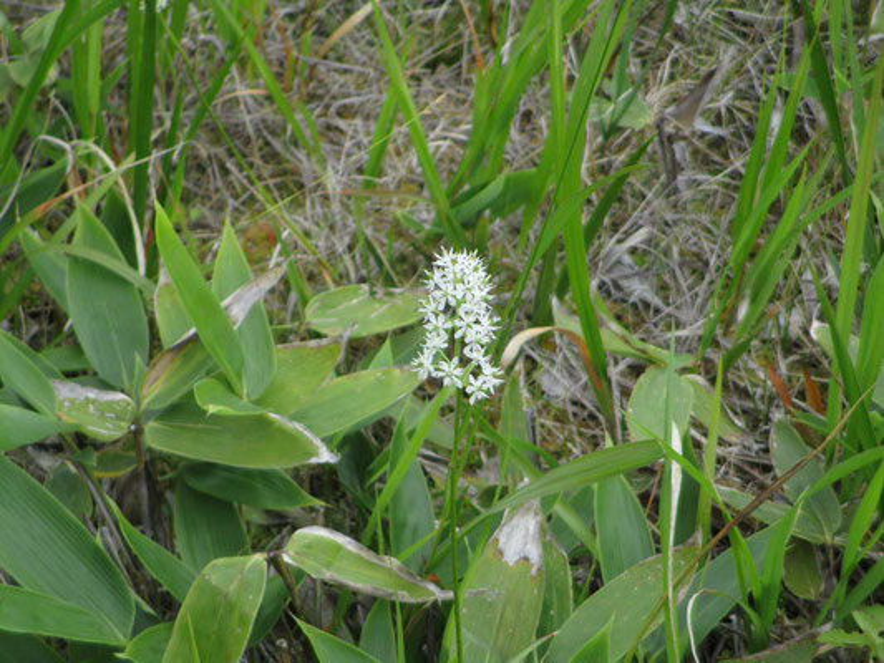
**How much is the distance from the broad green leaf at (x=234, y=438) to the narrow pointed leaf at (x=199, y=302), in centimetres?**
6.1 cm

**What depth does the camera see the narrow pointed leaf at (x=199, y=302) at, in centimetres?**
62.2 cm

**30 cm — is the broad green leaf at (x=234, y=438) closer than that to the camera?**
no

